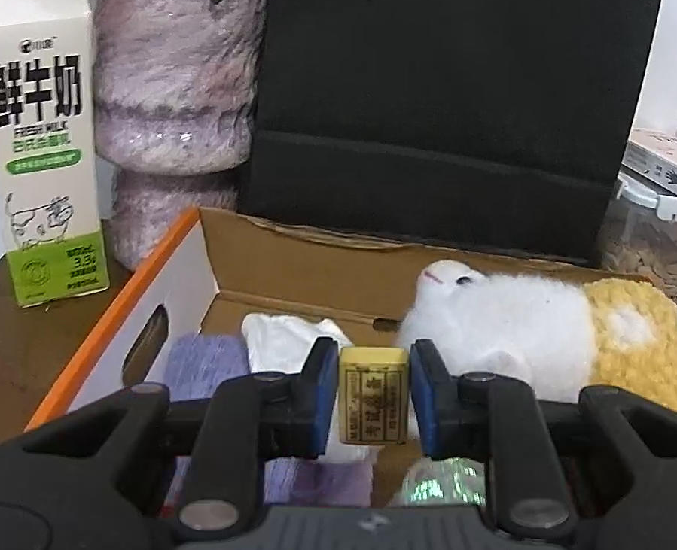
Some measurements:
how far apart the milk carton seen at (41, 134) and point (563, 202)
Approximately 34.6 centimetres.
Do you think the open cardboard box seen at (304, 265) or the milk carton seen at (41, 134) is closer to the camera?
The milk carton.
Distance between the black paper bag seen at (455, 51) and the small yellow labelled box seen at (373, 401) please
Approximately 25.5 centimetres.
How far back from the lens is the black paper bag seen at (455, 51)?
Approximately 32.1 centimetres.
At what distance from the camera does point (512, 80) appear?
Approximately 32.6 centimetres.
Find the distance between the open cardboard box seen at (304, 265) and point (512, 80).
Approximately 18.3 centimetres.
